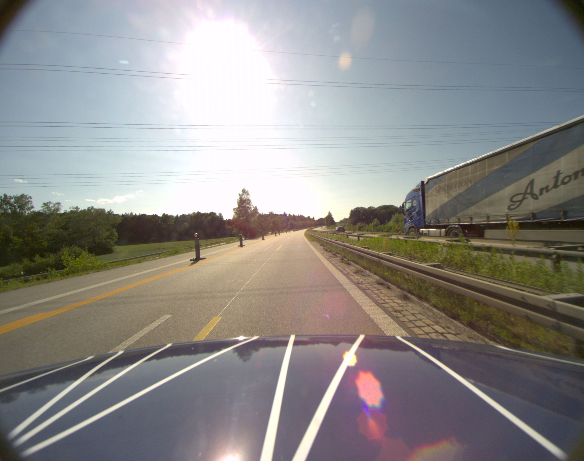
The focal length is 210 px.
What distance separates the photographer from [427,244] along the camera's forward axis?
6303 millimetres

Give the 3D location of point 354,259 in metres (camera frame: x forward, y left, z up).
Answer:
(8.76, -2.63, -1.16)

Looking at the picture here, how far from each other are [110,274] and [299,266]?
326 inches

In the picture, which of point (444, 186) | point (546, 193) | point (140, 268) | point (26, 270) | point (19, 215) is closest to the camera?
point (546, 193)

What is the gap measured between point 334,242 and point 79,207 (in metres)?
91.9

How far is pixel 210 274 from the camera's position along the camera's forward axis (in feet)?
26.1

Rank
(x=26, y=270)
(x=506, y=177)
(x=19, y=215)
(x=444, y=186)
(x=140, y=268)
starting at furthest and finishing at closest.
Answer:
(x=19, y=215) > (x=26, y=270) > (x=444, y=186) > (x=140, y=268) > (x=506, y=177)

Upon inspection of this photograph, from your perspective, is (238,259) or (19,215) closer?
(238,259)

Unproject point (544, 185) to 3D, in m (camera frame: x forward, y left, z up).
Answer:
(6.50, -7.95, 1.51)

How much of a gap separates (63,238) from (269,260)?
89.4 meters

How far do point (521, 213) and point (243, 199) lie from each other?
4577cm

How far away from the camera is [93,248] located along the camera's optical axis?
229 ft

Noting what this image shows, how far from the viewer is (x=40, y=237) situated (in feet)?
245

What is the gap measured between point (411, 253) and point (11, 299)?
11.3 metres

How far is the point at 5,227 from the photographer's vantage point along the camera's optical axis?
6898 cm

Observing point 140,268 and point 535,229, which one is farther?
point 140,268

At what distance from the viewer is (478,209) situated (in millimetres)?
8772

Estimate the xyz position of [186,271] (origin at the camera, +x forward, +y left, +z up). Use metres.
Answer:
(8.86, 4.62, -1.67)

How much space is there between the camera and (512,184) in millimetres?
7404

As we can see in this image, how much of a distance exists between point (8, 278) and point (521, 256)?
38368mm

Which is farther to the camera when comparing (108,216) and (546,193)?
(108,216)

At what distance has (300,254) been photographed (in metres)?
13.6

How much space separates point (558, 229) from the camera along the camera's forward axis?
21.5ft
